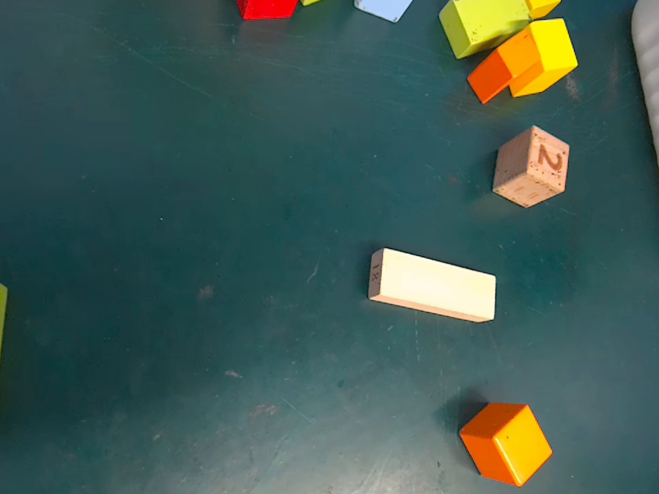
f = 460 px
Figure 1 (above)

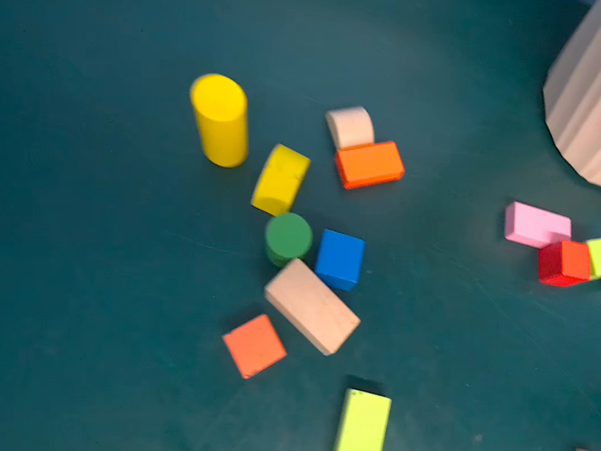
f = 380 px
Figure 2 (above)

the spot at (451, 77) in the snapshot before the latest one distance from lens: 305 millimetres
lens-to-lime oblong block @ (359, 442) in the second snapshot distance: 241 millimetres
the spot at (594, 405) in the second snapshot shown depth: 272 millimetres
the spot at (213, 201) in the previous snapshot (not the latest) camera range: 228 millimetres
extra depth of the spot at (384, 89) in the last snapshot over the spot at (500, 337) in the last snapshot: 59 millimetres
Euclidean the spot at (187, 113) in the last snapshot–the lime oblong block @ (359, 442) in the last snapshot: 252 millimetres
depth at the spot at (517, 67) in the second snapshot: 367 millimetres
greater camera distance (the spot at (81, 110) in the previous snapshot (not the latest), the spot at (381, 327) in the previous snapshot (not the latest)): the spot at (381, 327) in the previous snapshot (not the latest)
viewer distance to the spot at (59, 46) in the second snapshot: 324 millimetres
